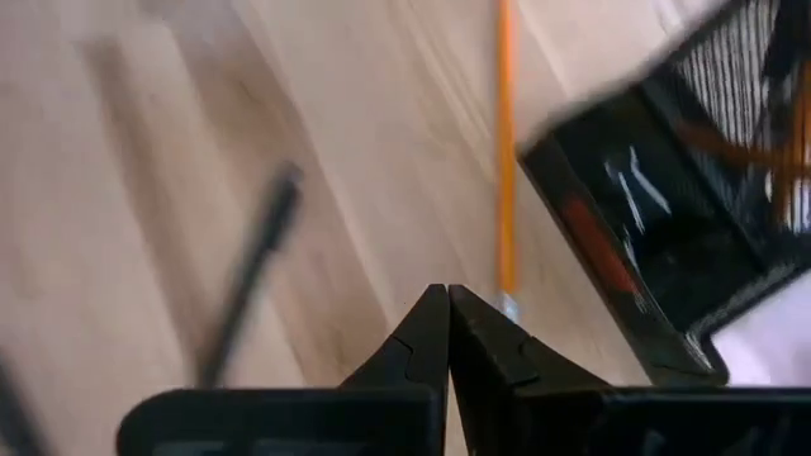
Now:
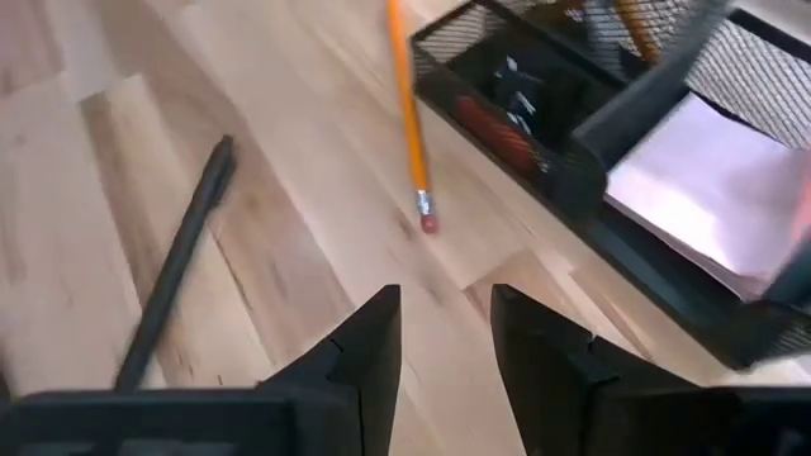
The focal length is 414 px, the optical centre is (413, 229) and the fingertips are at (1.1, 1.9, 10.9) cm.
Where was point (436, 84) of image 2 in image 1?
[547, 162]
